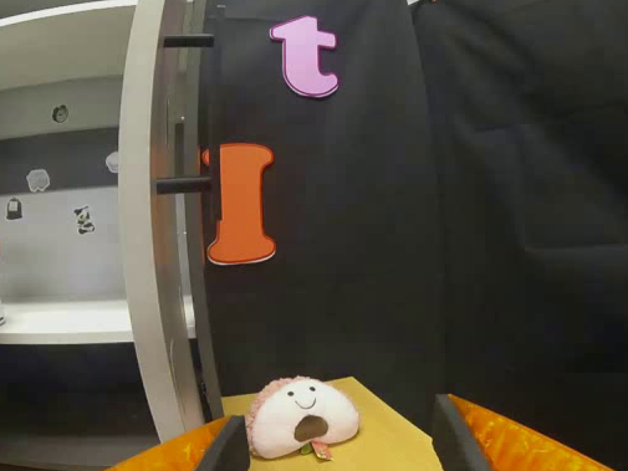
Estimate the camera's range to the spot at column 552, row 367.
Relative to the camera, the spot at column 552, row 367 sits at a depth of 33.1 in.

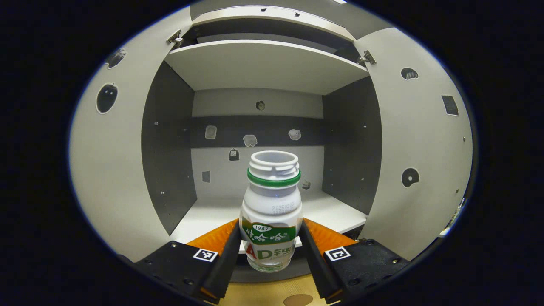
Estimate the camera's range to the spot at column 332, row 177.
Relative to the camera, the spot at column 332, row 177 sits at a depth of 18.3 in.

